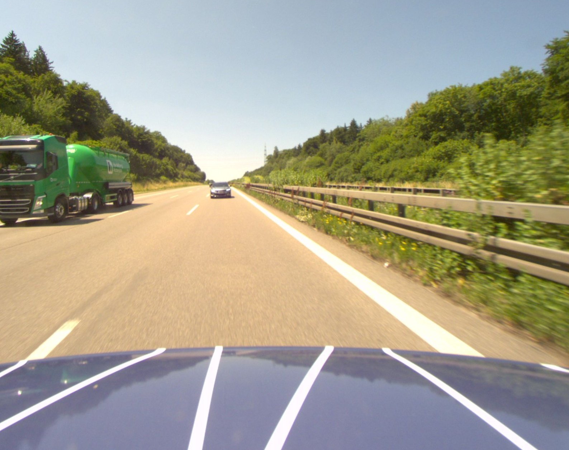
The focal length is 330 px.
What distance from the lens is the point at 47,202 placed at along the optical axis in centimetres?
1122

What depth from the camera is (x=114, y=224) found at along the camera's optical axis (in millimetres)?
12696

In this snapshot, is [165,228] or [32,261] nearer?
[32,261]

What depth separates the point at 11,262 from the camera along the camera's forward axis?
6.48 meters

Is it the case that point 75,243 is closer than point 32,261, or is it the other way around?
point 32,261

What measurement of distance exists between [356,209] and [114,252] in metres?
6.97

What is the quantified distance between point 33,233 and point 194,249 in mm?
7194

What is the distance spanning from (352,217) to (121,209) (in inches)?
652

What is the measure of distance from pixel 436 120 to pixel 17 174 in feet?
211

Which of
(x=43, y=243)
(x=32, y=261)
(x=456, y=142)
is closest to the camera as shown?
(x=32, y=261)

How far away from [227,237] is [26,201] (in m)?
8.47

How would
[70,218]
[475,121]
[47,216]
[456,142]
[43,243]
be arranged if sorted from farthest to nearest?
1. [475,121]
2. [456,142]
3. [70,218]
4. [47,216]
5. [43,243]

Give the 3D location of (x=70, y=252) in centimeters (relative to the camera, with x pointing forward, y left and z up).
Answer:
(747, 541, -72)

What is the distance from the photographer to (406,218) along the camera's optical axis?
847cm

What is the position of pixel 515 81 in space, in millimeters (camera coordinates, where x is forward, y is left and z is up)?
(57248, -35202, 22899)

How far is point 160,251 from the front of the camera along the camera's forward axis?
7.64 m

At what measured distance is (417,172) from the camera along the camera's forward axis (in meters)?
53.9

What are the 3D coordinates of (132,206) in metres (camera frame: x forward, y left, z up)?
(21.79, 10.98, 1.28)

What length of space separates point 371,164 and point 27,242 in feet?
222

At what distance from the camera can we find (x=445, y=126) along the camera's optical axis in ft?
214

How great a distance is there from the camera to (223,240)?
9090mm

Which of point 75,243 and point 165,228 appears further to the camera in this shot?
point 165,228

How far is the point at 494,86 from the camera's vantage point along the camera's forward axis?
56.1 meters
